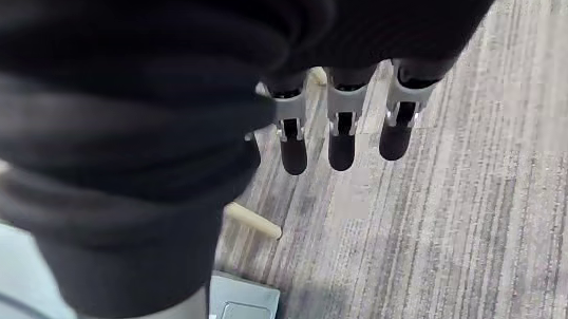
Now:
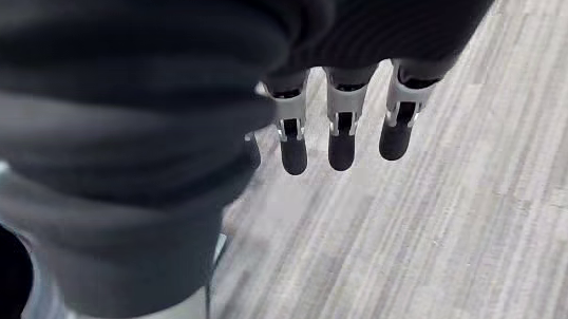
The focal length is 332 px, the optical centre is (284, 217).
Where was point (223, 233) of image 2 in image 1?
[275, 288]
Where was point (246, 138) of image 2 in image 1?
on the gripper
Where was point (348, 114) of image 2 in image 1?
on the gripper
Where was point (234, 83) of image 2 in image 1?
on the gripper
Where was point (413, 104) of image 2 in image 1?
on the gripper
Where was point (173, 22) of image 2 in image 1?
on the gripper
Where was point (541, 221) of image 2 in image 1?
out of view
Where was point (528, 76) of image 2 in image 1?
out of view
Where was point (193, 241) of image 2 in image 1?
on the gripper
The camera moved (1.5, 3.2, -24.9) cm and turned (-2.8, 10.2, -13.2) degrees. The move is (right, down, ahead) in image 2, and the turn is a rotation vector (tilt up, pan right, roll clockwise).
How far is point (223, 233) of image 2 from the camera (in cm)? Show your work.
Match in image 1: (275, 288)
Lens distortion: small
Without the rotation = (275, 288) rotated by (2.8, -10.2, 13.2) degrees = (201, 262)
Parallax in y = 262 - 233 = 29 px
Pixels from centre = 262 - 217 = 45 px
Depth = (focal length * move down - pixels from centre * move ahead) / parallax = (332 * 3.2 - 45 * (-24.9)) / 29 = (1062.4 - (-1120.5)) / 29 = 2182.9 / 29 = 75.3 cm
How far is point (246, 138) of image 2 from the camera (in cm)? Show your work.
Match in image 1: it moves with the camera, so can't triangulate
Depth by eye ≈ 6.6 cm
